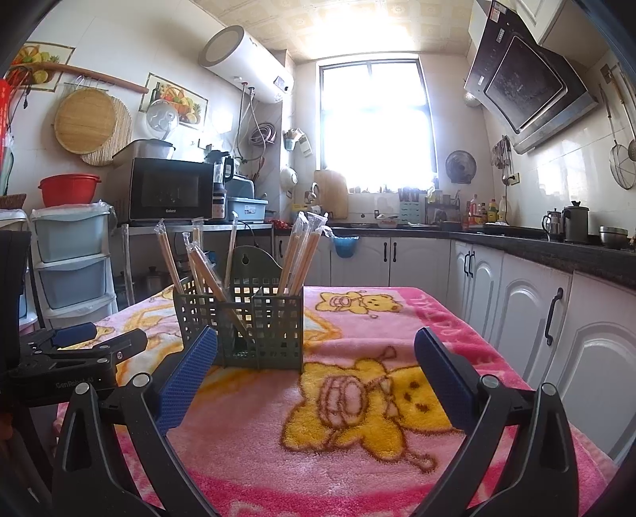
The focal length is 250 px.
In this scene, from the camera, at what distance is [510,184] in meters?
1.316

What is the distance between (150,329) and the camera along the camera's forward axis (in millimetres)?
391

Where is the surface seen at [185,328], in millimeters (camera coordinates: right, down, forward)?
(-178, 91, 291)

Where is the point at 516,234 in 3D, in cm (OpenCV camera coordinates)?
(94.5, -13.1, 85.3)

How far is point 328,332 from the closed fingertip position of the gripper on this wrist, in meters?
0.311

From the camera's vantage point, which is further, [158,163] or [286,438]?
[158,163]

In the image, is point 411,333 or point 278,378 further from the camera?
point 411,333

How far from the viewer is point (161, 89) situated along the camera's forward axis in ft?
3.291

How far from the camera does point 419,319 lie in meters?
0.464

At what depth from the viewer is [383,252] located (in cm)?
155.8

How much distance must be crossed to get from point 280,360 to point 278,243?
1528 millimetres

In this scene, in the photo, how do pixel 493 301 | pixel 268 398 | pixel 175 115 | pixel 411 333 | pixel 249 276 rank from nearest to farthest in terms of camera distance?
pixel 268 398
pixel 249 276
pixel 411 333
pixel 493 301
pixel 175 115

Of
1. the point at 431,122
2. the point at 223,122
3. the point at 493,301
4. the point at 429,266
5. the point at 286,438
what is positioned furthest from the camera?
the point at 431,122

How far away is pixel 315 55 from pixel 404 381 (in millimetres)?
2950

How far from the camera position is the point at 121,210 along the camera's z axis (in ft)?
2.456

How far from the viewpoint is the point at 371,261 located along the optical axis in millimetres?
1593

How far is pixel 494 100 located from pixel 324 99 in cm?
178.9

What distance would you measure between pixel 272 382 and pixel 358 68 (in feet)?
9.687

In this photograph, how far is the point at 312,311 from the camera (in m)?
0.533

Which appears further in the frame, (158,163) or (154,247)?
(154,247)

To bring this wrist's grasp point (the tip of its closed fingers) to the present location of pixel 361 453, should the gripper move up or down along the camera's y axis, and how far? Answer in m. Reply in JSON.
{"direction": "down", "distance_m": 0.129}

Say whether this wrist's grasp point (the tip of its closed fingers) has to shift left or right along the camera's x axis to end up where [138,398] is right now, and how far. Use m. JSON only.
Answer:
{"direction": "left", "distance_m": 0.058}

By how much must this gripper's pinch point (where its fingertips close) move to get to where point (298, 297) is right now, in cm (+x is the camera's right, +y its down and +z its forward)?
(-2.2, 0.6, 15.9)

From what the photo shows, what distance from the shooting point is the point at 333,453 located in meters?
0.163

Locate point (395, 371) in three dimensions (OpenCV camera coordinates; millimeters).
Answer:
(106, 146, 289)

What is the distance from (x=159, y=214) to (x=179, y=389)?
981 millimetres

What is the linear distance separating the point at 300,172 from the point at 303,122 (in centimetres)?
55.0
